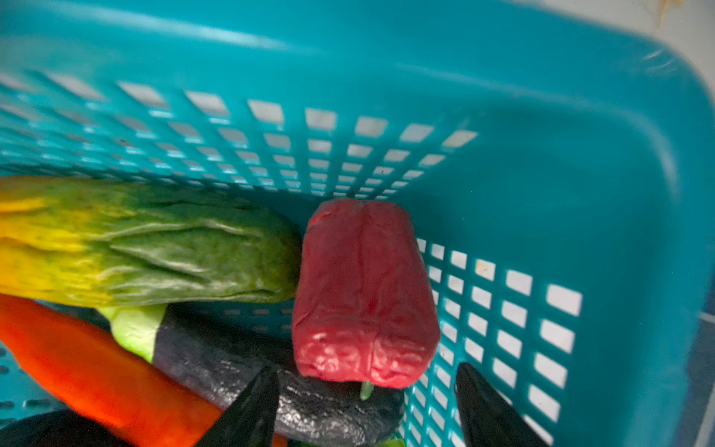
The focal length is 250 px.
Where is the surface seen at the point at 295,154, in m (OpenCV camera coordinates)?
(-0.019, -0.021, 0.071)

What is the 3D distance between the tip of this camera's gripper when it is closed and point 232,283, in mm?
60

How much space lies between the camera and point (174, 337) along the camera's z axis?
10.8 centimetres

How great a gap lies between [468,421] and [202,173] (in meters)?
0.120

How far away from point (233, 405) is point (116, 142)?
76 mm

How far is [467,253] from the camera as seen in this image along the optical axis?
0.102 metres

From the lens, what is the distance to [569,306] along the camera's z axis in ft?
0.219

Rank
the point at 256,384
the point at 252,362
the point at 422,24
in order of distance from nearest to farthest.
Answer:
1. the point at 422,24
2. the point at 256,384
3. the point at 252,362

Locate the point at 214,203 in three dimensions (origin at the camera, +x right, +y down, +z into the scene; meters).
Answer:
(-0.058, -0.011, 0.098)

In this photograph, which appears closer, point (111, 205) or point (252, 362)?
point (111, 205)

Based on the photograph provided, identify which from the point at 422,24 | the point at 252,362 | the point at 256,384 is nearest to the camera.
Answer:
the point at 422,24

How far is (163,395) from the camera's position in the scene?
108 mm

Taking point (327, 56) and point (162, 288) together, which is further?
point (162, 288)

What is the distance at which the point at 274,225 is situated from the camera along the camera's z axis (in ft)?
0.348

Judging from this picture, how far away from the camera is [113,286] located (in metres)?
0.088

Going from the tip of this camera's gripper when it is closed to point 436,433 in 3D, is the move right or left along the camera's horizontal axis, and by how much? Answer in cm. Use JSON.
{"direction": "right", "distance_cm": 3.7}

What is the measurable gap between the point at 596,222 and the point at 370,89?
0.185ft

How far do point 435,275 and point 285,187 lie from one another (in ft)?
0.265

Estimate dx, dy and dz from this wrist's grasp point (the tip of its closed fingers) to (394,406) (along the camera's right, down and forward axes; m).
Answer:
(0.016, 0.027, 0.027)

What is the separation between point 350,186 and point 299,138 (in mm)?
40

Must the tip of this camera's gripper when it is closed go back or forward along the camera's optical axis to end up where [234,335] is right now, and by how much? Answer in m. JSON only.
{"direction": "forward", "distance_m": 0.024}

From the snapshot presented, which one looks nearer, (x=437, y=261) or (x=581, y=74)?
(x=581, y=74)

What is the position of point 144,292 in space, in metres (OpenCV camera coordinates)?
(-0.080, 0.020, 0.092)

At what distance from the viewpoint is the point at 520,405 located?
0.084 meters

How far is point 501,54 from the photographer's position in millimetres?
38

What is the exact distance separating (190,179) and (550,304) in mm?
127

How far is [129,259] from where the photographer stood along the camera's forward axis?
3.47 inches
